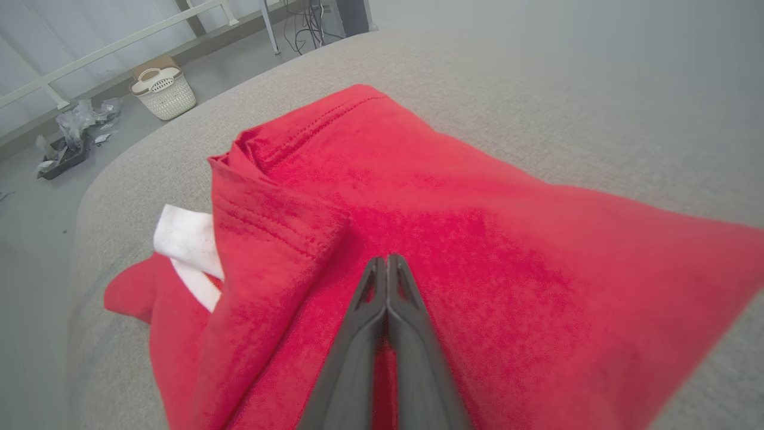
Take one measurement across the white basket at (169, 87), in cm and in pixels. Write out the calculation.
Physical span ≈ 17.8 cm
Endpoints: (148, 109), (182, 75)
Apparent span = sqrt((182 - 148)^2 + (109 - 75)^2) = 48 px
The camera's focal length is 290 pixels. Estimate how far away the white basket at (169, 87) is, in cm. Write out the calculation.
Distance from the camera = focal length * physical span / apparent span = 290 * 17.8 / 48 = 107.5 cm
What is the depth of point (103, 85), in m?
1.344
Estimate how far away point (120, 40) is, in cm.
133.1
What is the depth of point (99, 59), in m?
1.324
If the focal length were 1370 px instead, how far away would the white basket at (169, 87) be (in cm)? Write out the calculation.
Distance from the camera = focal length * physical span / apparent span = 1370 * 17.8 / 48 = 508.0 cm
